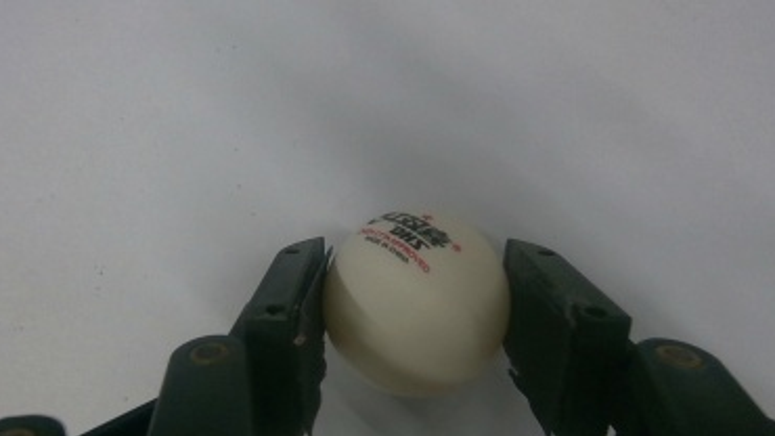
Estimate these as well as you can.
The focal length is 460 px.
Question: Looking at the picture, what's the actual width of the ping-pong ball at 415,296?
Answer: 1.4 in

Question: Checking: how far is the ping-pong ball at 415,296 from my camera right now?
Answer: 3.2 in

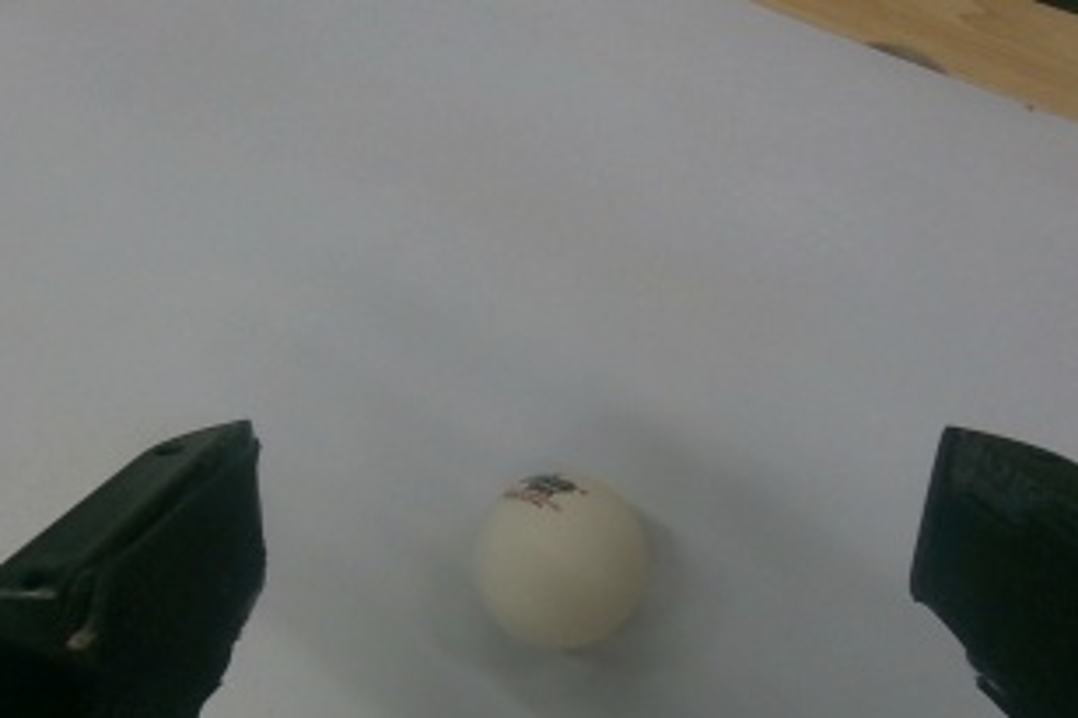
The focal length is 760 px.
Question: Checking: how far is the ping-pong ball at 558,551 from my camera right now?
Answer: 6.4 in

